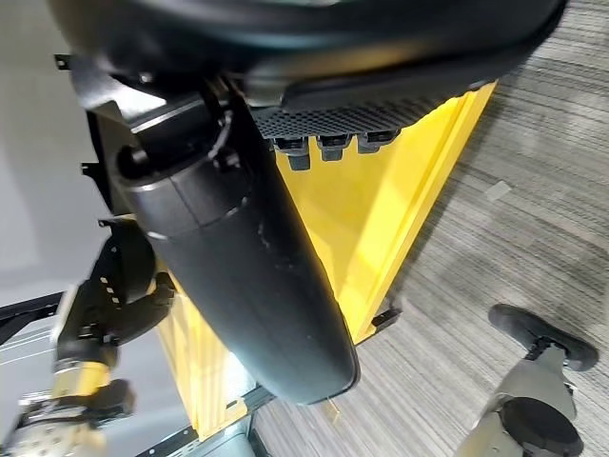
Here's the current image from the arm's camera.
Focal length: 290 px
farther object (the point at x=276, y=282 | the point at x=430, y=182)	the point at x=430, y=182
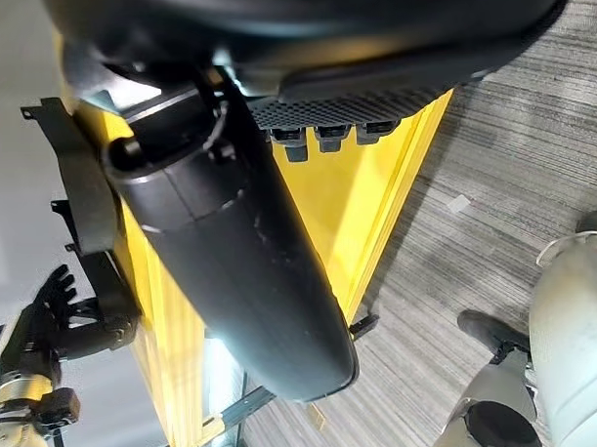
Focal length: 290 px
farther object (the point at x=421, y=436 | the point at x=520, y=227)	the point at x=421, y=436
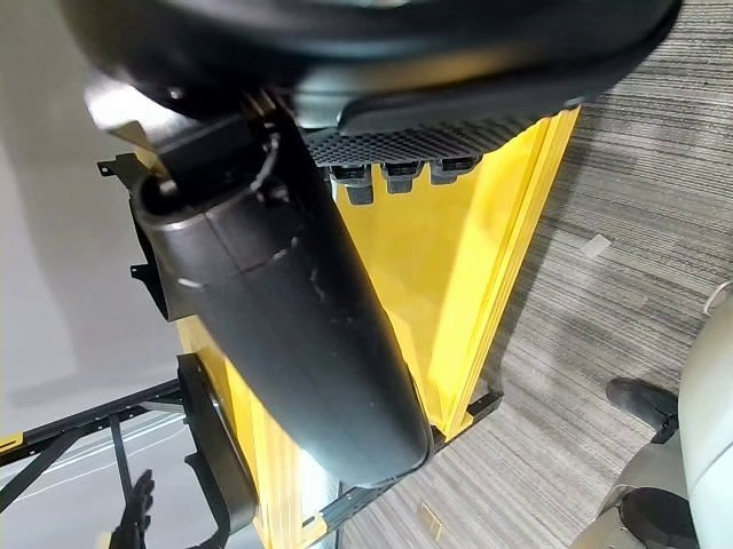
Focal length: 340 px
farther object (the point at x=637, y=502 | the point at x=483, y=378)	the point at x=483, y=378
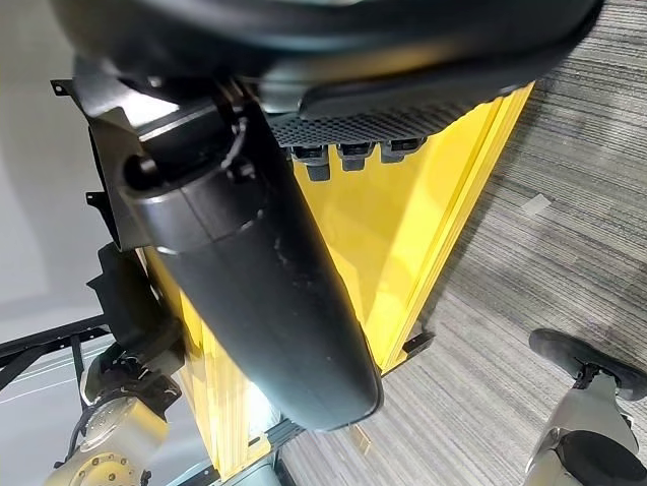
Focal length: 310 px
farther object (the point at x=344, y=374 | the point at x=599, y=174)	the point at x=599, y=174
